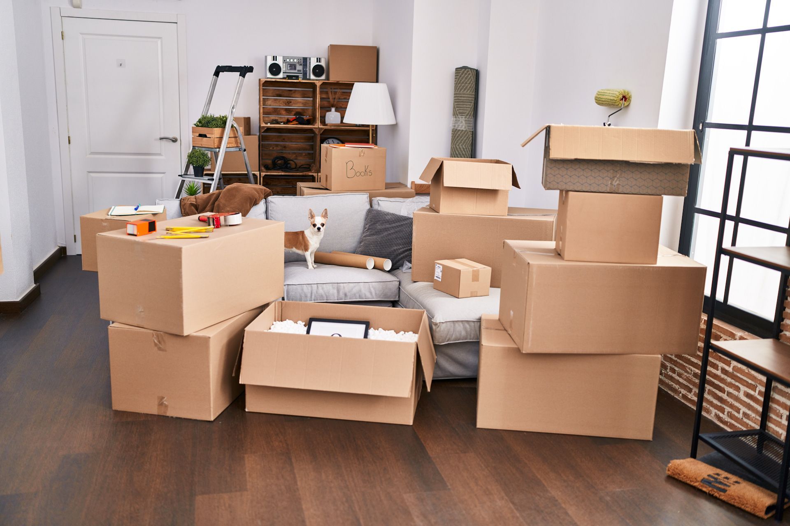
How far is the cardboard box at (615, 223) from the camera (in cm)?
232.0
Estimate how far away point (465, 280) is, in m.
3.07
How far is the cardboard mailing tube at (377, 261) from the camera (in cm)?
361.5
